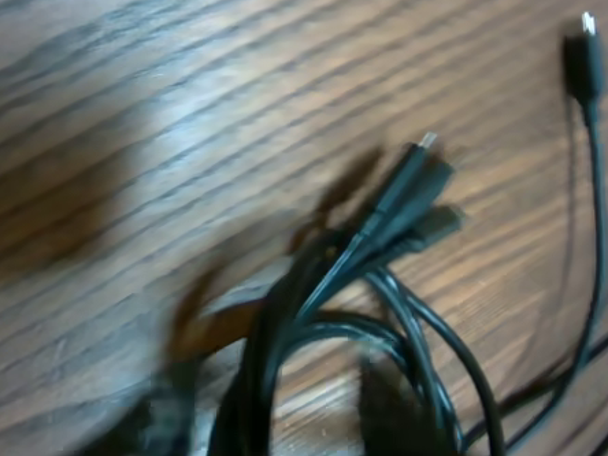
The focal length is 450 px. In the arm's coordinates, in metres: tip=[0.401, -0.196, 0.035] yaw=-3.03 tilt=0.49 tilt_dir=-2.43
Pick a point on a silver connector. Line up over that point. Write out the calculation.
Silver connector: pixel (588, 21)
Going straight down, the gripper lands at: (239, 324)
Offset right in the picture ≈ 0.145 m
Offset up in the picture ≈ 0.094 m
Picture right, in the arm's axes = (cos(yaw), sin(yaw)) = (cos(-3.03), sin(-3.03)) = (-0.994, -0.111)
Picture up, in the arm's axes = (-sin(yaw), cos(yaw)) = (0.111, -0.994)
Move = offset right × picture right + offset up × picture up = 0.145 × (-0.994, -0.111) + 0.094 × (0.111, -0.994) = (-0.134, -0.110) m
New position = tip + move = (0.401, -0.196) + (-0.134, -0.110) = (0.267, -0.306) m
Distance to move = √((-0.134)² + (-0.110)²) = 0.173 m
Already lined up (within 0.02 m)? 0.173 ≥ 0.02, so no
